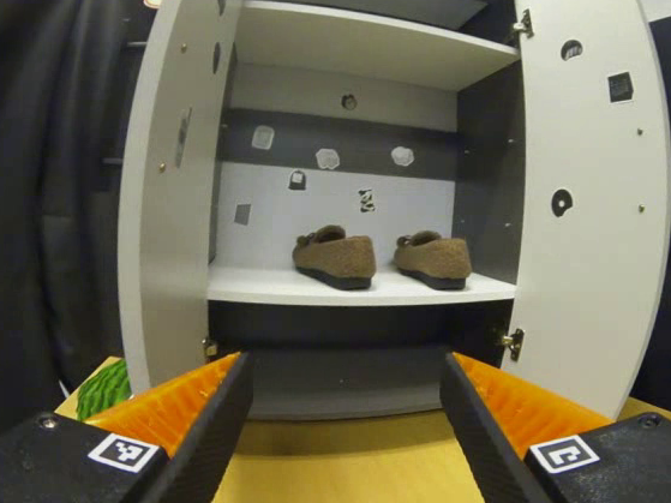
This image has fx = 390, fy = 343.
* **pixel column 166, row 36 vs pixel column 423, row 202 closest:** Pixel column 166, row 36.
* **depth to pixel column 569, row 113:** 40.8 cm.
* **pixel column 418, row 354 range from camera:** 71.7 cm.
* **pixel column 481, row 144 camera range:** 65.7 cm.
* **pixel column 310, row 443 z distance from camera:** 56.6 cm.
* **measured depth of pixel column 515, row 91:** 53.4 cm.
